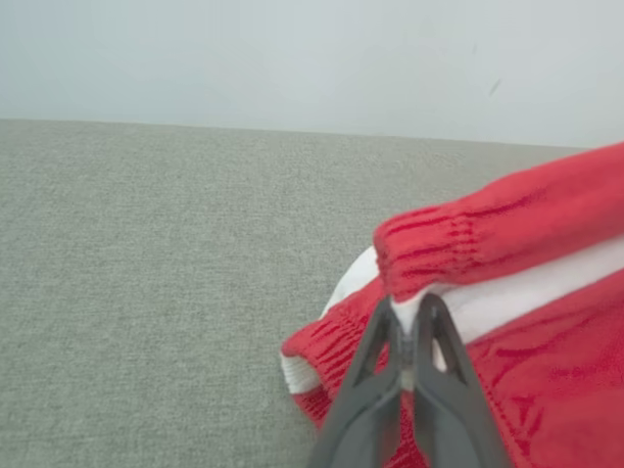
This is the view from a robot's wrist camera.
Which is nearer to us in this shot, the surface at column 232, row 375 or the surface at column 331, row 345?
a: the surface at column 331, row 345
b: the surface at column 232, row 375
a: the surface at column 331, row 345
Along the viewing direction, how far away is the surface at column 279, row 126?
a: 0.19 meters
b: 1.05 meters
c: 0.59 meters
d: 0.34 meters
c: 0.59 meters
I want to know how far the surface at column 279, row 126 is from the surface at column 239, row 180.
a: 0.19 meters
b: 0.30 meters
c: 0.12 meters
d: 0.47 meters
b: 0.30 meters
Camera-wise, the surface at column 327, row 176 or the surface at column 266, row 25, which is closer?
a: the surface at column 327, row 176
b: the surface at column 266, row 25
a: the surface at column 327, row 176
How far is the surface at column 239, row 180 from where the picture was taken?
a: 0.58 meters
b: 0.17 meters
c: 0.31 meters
c: 0.31 meters
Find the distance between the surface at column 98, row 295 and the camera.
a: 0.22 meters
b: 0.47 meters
a: 0.22 meters
